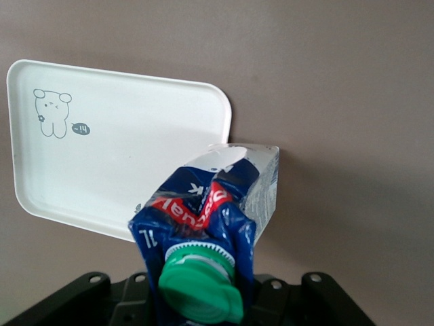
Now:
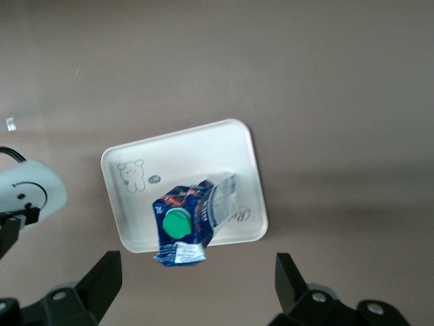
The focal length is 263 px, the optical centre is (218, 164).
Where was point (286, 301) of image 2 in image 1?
on the gripper
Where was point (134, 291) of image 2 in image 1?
[22, 257]
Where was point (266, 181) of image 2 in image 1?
hidden
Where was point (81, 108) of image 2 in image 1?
out of view
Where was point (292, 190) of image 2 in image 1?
hidden
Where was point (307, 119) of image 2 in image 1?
[318, 126]
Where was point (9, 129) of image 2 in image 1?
out of view
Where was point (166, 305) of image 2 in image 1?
[58, 286]
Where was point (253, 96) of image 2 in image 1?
[257, 63]
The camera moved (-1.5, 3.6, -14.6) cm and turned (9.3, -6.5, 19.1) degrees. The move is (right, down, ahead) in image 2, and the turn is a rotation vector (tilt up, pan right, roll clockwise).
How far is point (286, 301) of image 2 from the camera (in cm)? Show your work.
Same point in image 1: it moves with the camera, so can't triangulate
Estimated depth ~ 12.5 cm
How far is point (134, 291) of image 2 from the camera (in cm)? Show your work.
Same point in image 1: (22, 257)
Lens distortion: small
With the camera's turn undone = (22, 257) rotated by (-9.3, 6.5, -19.1) degrees = (97, 357)
Shift in y = 357 - 291 = 66 px
Pixels from centre = 357 - 164 = 193 px
Depth = (focal length * move down - pixels from centre * move ahead) / shift = (263 * 3.6 - 193 * (-14.6)) / 66 = (946.8 - (-2817.8)) / 66 = 3764.6 / 66 = 57.0 cm
